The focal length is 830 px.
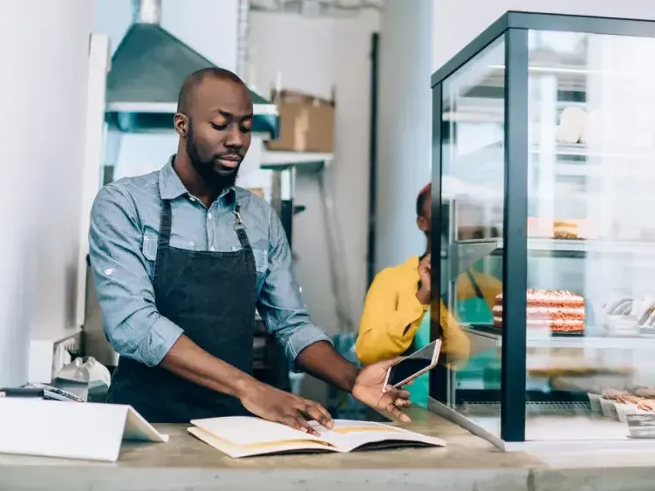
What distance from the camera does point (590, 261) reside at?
2356 mm

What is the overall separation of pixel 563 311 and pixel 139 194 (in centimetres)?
112

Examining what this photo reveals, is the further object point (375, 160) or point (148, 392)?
point (375, 160)

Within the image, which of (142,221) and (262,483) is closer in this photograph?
(262,483)

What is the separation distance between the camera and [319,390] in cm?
554

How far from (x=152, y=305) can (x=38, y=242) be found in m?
0.64

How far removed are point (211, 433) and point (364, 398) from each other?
43cm

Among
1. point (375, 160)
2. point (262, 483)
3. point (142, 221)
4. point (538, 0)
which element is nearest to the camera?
point (262, 483)

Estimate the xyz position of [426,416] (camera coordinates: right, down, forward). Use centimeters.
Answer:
(27, 46, 222)

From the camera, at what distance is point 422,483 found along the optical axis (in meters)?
1.54

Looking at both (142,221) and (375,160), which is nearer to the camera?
(142,221)

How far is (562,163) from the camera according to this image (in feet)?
7.04

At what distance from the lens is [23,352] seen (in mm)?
2321

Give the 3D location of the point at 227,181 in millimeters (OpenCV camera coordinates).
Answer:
(-266, -169, 2205)

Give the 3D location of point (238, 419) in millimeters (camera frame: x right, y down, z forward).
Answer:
(-203, 396, 1892)

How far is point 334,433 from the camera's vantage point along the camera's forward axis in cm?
177

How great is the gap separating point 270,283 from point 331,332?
3515 millimetres

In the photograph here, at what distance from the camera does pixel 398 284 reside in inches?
115

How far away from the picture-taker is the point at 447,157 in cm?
237

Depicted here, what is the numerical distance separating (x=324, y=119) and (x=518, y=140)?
372 cm

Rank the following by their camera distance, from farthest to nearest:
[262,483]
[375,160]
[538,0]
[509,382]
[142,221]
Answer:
[375,160] > [538,0] > [142,221] > [509,382] > [262,483]

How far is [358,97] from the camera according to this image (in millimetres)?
5945

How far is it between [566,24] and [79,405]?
132 centimetres
